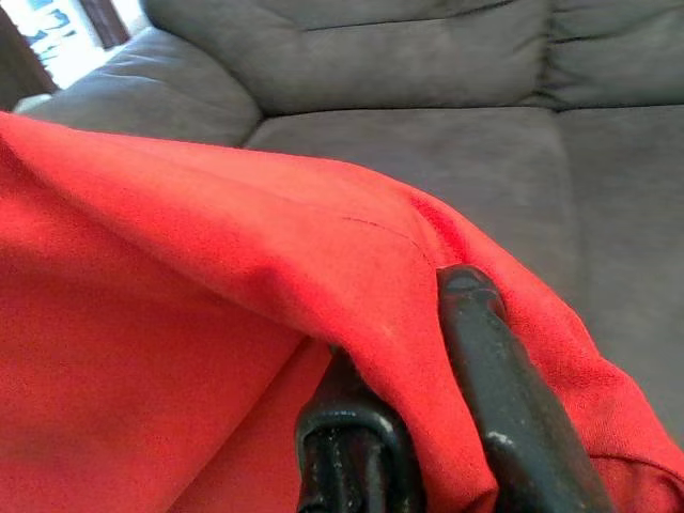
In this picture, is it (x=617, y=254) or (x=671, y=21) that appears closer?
(x=617, y=254)

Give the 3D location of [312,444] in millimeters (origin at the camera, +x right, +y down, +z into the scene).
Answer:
(-4, 26, 57)

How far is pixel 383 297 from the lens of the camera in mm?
60

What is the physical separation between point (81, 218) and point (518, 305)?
88 millimetres

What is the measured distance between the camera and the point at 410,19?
2.009ft

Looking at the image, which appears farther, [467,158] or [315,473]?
[467,158]

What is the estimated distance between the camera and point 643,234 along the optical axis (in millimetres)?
422

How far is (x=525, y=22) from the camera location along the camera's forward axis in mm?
592

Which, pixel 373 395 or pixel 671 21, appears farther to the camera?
pixel 671 21

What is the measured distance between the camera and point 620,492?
73mm

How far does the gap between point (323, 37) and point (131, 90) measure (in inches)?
11.41

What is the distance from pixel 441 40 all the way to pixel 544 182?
267 mm

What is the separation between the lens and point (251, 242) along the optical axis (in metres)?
0.061

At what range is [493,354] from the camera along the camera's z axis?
0.199 ft

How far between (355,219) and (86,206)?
44 mm

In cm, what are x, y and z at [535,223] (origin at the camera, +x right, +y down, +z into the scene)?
(20.7, -2.9, 45.3)

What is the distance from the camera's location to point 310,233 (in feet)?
0.212
